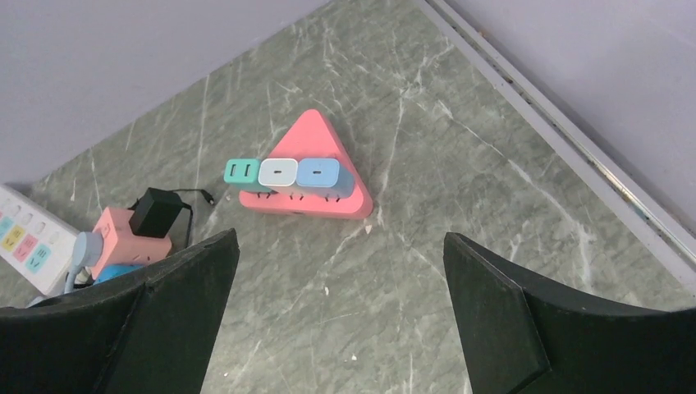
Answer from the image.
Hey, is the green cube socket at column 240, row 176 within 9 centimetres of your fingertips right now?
no
